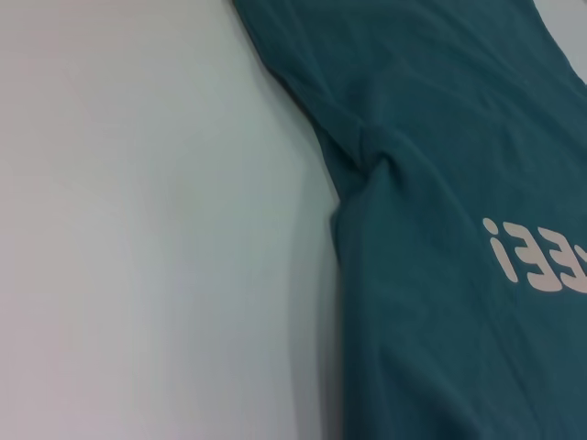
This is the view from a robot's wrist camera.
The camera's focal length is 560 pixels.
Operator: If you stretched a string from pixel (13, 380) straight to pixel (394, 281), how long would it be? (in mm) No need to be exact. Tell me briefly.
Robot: Roughly 174 mm.
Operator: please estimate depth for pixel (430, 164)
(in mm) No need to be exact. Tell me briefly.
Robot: About 350 mm.
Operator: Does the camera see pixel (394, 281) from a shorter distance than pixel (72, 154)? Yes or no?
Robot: no
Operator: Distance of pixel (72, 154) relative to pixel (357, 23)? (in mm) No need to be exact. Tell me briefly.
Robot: Just about 289 mm.
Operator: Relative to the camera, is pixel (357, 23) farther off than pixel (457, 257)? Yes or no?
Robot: yes
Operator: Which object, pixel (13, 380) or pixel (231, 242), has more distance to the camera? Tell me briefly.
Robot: Pixel (231, 242).
